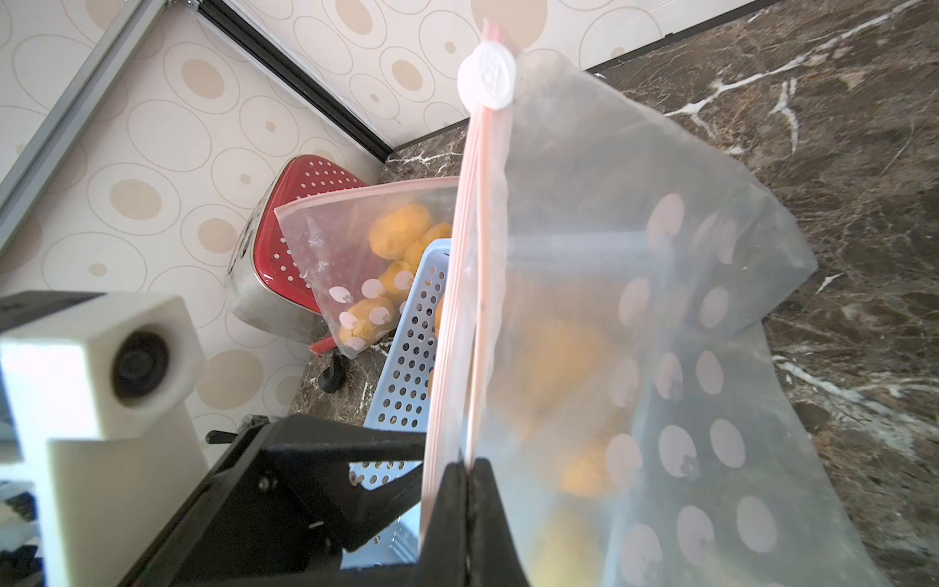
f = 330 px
Where along the depth axis is the white slider, counting from the camera?
[a] 6 cm
[b] 21 cm
[c] 9 cm
[d] 14 cm
c

check: width of the white slider < 3 cm?
[a] Yes
[b] No
a

